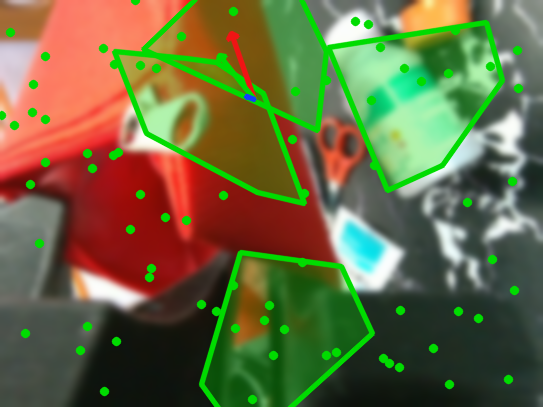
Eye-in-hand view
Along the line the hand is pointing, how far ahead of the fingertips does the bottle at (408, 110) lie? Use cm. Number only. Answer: 5.4
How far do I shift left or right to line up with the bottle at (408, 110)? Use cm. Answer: right 7.5
